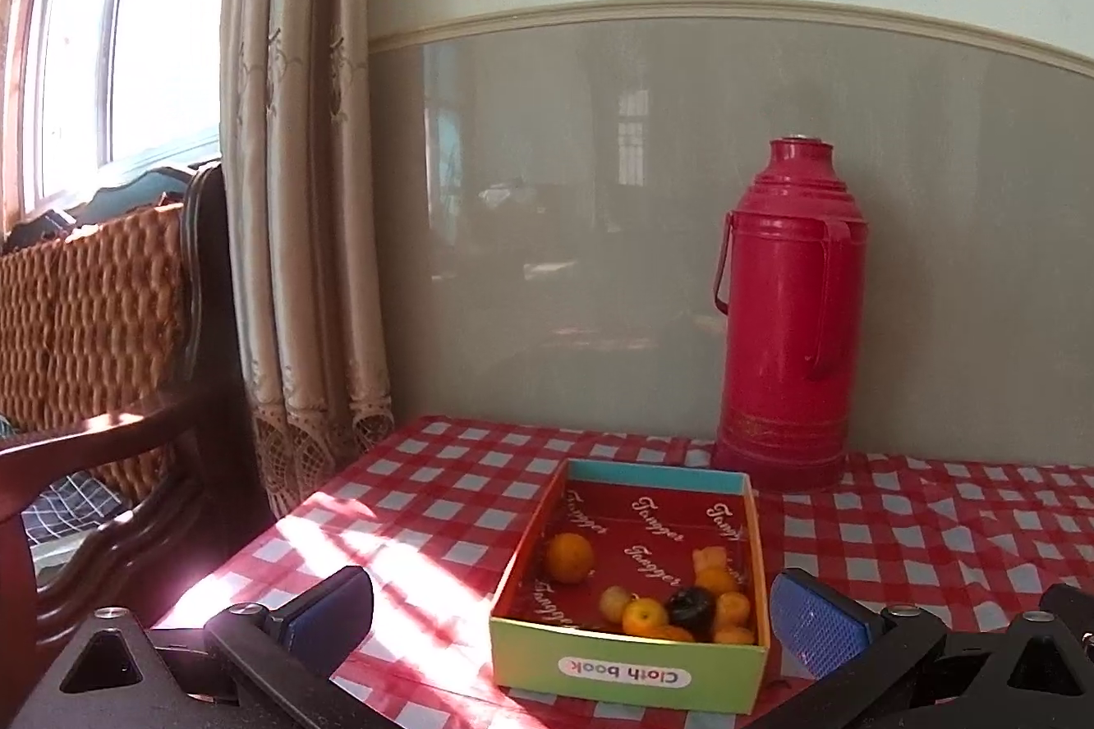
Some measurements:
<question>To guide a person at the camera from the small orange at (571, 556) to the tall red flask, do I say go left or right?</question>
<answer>right</answer>
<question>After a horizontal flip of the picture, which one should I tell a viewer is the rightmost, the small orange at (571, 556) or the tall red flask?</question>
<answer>the small orange</answer>
